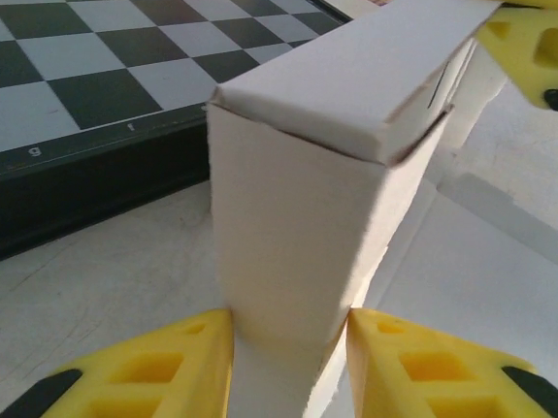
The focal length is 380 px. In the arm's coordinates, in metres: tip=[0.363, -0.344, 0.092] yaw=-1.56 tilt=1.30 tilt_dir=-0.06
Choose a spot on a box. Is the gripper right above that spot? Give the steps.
Box: pixel (311, 195)
Going straight down, the gripper lands at: (289, 330)
Offset right in the image ≈ -0.009 m, after correcting for the viewing angle (in raw pixels, the point is right of the landing spot)
Offset up in the image ≈ -0.004 m
Image right, in the arm's axes = (cos(yaw), sin(yaw)) = (cos(-1.56), sin(-1.56)) = (0.011, -1.000)
Image up, in the arm's axes = (-sin(yaw), cos(yaw)) = (1.000, 0.011)
Move = offset right · image right + offset up · image up = -0.009 · (0.011, -1.000) + (-0.004) · (1.000, 0.011) = (-0.004, 0.009) m
Target = tip + move = (0.363, -0.344) + (-0.004, 0.009) = (0.359, -0.335) m
Length of the move = √((-0.004)² + 0.009²) = 0.010 m
Lined up (within 0.02 m)? 0.010 < 0.02, so yes
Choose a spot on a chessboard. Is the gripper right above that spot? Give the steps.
Chessboard: pixel (108, 49)
Going straight down, the gripper lands at: (289, 330)
Offset right in the image ≈ -0.097 m
Offset up in the image ≈ 0.163 m
Image right, in the arm's axes = (cos(yaw), sin(yaw)) = (cos(-1.56), sin(-1.56)) = (0.011, -1.000)
Image up, in the arm's axes = (-sin(yaw), cos(yaw)) = (1.000, 0.011)
Move = offset right · image right + offset up · image up = -0.097 · (0.011, -1.000) + 0.163 · (1.000, 0.011) = (0.162, 0.099) m
Target = tip + move = (0.363, -0.344) + (0.162, 0.099) = (0.525, -0.245) m
Length of the move = √(0.162² + 0.099²) = 0.190 m
Lined up (within 0.02 m)? 0.190 ≥ 0.02, so no
